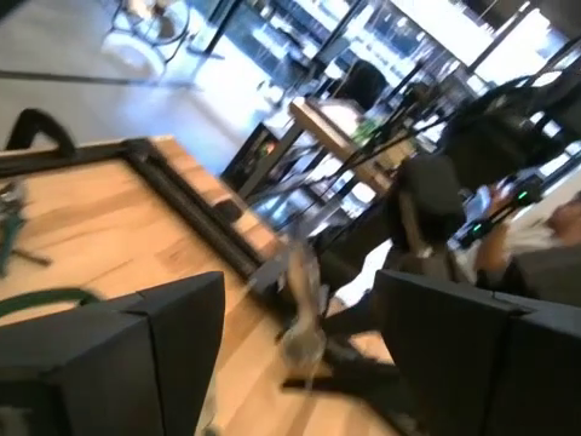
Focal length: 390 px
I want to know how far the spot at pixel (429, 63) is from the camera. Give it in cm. about 419.3 centimetres
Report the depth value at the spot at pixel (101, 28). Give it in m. about 3.192 metres
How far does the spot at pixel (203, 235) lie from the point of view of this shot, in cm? about 64.0 centimetres
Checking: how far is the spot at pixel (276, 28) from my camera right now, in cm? about 439.0 centimetres
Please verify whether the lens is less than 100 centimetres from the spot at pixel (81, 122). no
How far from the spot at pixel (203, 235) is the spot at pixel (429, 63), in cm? about 422.4 centimetres
